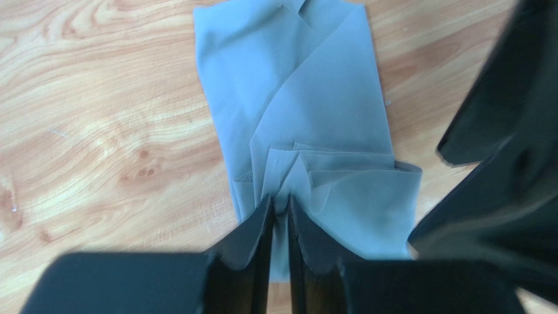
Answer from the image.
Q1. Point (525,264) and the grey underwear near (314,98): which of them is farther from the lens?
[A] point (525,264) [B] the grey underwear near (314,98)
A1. B

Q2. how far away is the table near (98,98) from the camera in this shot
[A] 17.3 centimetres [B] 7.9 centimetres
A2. A

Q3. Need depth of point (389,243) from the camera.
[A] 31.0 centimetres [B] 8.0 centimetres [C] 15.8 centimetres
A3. C

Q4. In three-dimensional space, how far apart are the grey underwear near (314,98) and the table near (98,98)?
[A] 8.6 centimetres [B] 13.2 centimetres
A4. B

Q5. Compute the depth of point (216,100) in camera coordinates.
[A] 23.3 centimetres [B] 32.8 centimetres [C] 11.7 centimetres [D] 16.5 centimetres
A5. D

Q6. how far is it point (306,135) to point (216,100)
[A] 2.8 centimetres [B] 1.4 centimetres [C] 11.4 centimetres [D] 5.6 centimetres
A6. D

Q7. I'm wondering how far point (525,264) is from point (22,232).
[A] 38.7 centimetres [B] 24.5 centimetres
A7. B

